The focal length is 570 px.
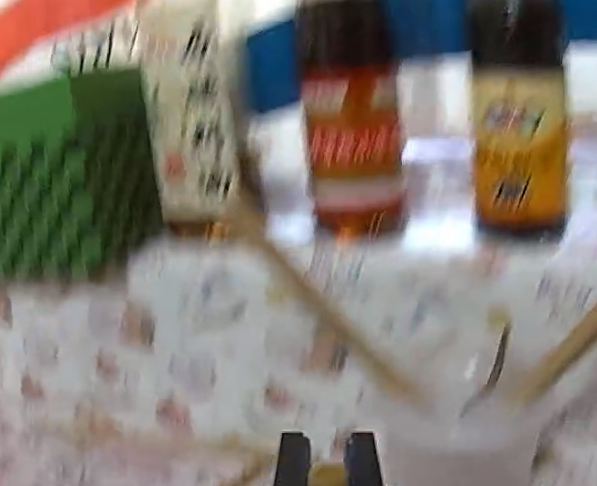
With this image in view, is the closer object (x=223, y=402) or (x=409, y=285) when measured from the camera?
(x=409, y=285)

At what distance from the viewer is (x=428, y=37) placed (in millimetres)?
330

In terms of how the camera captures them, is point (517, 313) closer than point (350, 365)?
Yes

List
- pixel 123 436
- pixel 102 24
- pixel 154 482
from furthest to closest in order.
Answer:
pixel 102 24 > pixel 123 436 > pixel 154 482

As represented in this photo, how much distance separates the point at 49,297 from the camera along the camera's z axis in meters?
0.38

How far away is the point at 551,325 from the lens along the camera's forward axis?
29.4 cm

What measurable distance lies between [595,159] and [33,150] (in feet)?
1.28

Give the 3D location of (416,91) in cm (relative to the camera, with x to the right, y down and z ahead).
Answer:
(7.4, -9.9, 34.7)

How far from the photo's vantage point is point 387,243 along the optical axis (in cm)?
33.5

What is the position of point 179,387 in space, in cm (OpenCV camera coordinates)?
(-8.4, 10.0, 38.0)

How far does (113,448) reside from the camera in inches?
15.60

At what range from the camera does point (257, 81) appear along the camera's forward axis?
0.37 m

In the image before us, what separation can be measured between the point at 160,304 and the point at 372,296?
140 mm

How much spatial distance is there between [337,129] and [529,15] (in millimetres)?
130

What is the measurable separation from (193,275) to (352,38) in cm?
17.5

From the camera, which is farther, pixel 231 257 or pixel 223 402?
pixel 223 402

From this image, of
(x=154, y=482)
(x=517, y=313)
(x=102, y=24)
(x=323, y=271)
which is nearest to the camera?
(x=517, y=313)

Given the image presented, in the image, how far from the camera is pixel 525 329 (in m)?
0.30

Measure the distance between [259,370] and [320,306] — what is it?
115 mm

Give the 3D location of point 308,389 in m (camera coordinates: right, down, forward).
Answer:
(0.006, 0.094, 0.354)

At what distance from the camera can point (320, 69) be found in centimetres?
32.3

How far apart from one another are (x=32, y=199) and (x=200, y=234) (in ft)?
0.38

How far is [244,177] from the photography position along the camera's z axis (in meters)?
0.36
